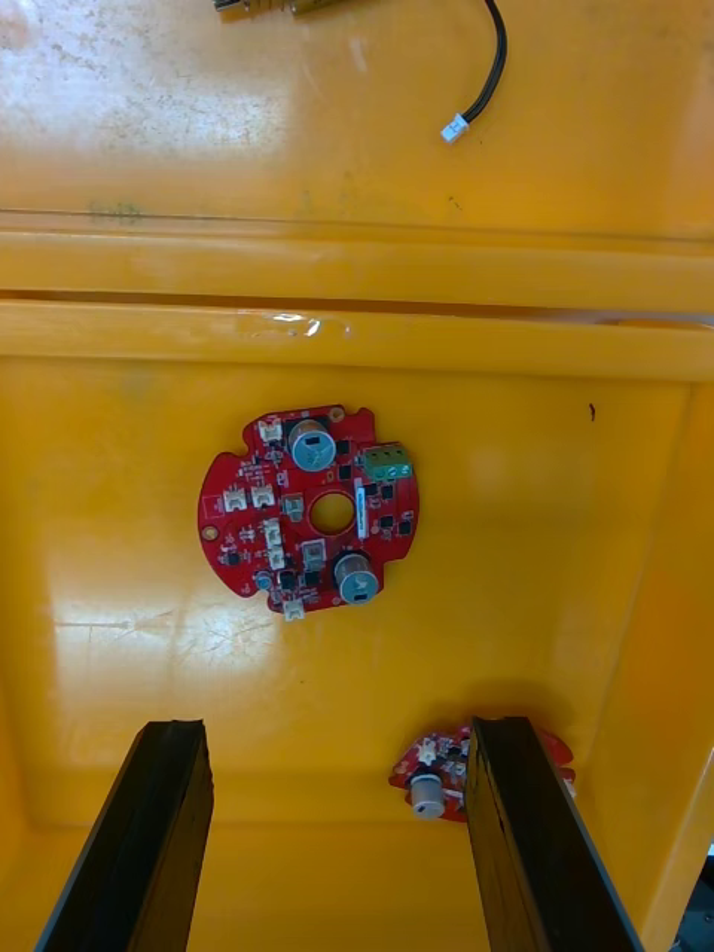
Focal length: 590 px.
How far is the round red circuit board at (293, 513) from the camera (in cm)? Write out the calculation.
Real size ≈ 9.0 cm
Edges: (201, 537), (415, 482)
Apparent size = sqrt((415 - 201)^2 + (537 - 482)^2) = 221 px
Distance = focal length * real size / apparent size = 590 * 9.0 / 221 = 24.0 cm
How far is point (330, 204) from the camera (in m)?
0.207
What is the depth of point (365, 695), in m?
0.290
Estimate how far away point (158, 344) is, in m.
0.160
